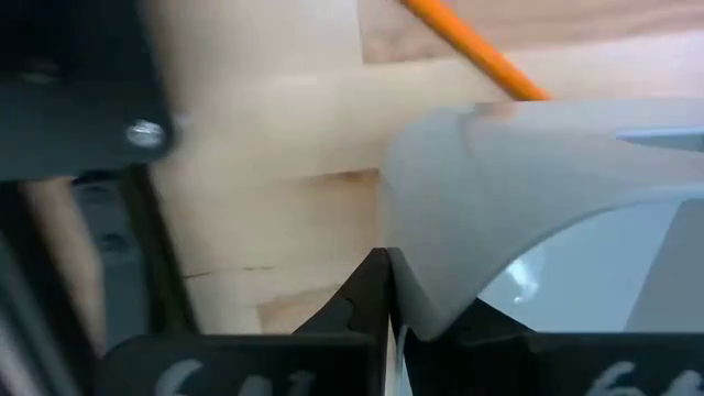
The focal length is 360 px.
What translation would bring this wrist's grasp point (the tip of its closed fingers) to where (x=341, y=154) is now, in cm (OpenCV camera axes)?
(-1.6, -4.1, 5.2)

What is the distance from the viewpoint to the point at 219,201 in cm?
16.9

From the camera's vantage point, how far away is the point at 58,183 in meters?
0.156

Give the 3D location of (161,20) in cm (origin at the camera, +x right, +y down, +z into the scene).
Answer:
(-7.6, -7.1, 13.7)

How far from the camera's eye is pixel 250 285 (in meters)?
0.190

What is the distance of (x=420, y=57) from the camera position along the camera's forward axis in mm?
144

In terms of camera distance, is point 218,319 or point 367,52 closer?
point 367,52

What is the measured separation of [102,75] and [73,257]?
99 mm

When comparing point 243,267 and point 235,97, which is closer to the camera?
point 235,97

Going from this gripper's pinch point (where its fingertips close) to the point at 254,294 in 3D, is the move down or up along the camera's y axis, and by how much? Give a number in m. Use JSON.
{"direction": "down", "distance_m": 0.031}

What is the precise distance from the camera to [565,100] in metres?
0.151

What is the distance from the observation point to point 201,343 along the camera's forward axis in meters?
0.035

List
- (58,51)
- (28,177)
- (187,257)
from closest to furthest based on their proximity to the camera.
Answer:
(58,51)
(28,177)
(187,257)

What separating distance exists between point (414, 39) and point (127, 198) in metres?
0.134

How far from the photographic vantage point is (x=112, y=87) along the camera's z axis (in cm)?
12.6

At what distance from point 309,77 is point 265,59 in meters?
0.019

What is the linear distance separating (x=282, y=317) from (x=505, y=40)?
175 millimetres

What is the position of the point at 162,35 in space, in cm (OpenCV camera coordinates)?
(-7.6, -6.6, 13.9)

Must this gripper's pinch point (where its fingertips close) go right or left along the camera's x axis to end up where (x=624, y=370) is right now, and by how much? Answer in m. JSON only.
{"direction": "right", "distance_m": 0.017}

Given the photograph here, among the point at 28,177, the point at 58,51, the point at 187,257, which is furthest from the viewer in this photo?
the point at 187,257

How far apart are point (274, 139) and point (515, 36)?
0.355 ft

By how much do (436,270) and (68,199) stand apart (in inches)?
6.68

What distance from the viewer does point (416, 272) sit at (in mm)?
84

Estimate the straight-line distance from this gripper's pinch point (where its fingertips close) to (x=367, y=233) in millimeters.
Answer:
69

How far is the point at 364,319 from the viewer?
0.209 ft

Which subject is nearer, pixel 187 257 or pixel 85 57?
pixel 85 57

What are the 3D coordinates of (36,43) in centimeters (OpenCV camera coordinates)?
(-10.2, -5.1, 11.3)
